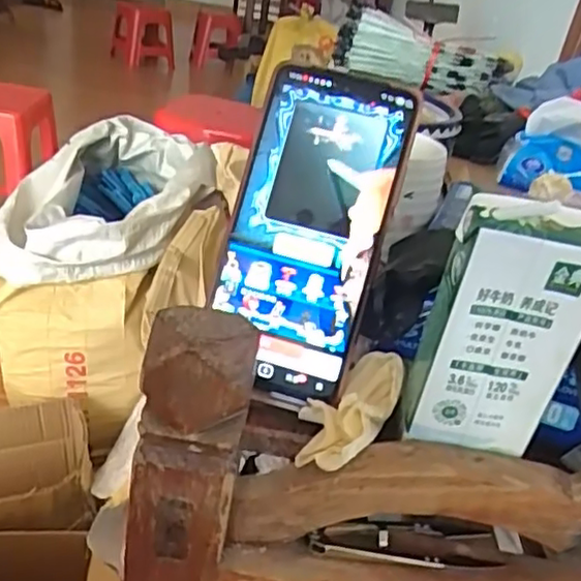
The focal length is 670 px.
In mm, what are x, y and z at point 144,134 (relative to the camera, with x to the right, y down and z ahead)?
(-276, -293, 1282)

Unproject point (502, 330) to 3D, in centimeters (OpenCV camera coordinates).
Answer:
(8.7, 1.6, 27.7)

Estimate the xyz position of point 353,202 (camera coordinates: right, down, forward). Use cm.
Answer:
(3.1, -4.4, 33.7)

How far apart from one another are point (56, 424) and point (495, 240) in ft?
3.048

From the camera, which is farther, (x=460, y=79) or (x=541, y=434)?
(x=460, y=79)

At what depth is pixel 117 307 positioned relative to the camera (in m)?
1.006

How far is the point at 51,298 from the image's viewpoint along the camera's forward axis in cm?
102.0

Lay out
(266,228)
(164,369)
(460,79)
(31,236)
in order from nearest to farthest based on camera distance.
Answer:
1. (164,369)
2. (266,228)
3. (31,236)
4. (460,79)

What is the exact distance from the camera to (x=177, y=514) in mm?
297

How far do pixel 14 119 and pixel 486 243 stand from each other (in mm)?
1816

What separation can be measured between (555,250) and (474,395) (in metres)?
0.075

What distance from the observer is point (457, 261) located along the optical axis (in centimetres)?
28.2

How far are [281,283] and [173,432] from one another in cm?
9.7

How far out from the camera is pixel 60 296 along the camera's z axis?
101.7 centimetres

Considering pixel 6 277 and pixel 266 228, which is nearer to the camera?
pixel 266 228

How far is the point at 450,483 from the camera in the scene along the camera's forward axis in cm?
29.4

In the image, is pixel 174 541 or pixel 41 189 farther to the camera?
pixel 41 189

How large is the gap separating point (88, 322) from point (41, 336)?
0.253 feet

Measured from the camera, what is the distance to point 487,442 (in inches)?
12.09

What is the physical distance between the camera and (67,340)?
3.347ft

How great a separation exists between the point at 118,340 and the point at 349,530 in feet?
2.502

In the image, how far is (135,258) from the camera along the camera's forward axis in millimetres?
1001

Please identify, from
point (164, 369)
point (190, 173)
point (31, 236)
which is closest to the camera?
point (164, 369)
